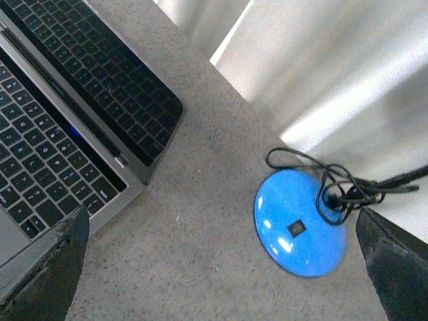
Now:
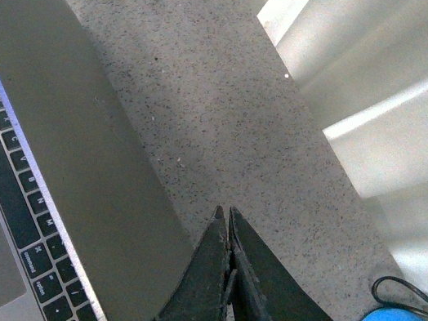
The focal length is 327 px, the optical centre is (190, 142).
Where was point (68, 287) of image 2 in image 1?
[24, 194]
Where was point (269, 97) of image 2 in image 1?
[160, 41]
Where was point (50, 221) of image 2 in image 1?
out of view
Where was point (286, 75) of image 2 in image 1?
[170, 24]
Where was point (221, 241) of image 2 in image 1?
on the gripper
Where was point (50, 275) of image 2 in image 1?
[7, 189]
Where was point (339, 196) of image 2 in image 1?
[230, 103]
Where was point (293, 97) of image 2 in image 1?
[179, 39]
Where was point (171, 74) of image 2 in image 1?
hidden
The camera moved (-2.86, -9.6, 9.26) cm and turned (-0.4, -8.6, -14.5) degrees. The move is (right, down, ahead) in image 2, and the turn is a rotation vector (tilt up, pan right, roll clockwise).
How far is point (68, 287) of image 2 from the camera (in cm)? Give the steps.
Match in image 1: (24, 194)
Lens distortion: small
With the camera's turn undone = (24, 194) rotated by (0.4, 8.6, 14.5) degrees = (75, 154)
Parallax in y = 154 − 287 = -133 px
Pixels from centre = 154 − 142 = 12 px
Depth = (focal length × move down − pixels from centre × move ahead) / parallax = (327 × (-9.6) − 12 × 9.26) / (-133) = (-3139.2 − 111.12) / (-133) = -3250.32 / (-133) = 24.4 cm
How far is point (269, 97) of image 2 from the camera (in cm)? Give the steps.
Match in image 1: (160, 41)
Lens distortion: small
With the camera's turn undone = (160, 41) rotated by (0.4, 8.6, 14.5) degrees = (235, 40)
Parallax in y = 40 − 97 = -57 px
Pixels from centre = 40 − 142 = -102 px
Depth = (focal length × move down − pixels from centre × move ahead) / parallax = (327 × (-9.6) − (-102) × 9.26) / (-57) = (-3139.2 − (-944.52)) / (-57) = -2194.68 / (-57) = 38.5 cm
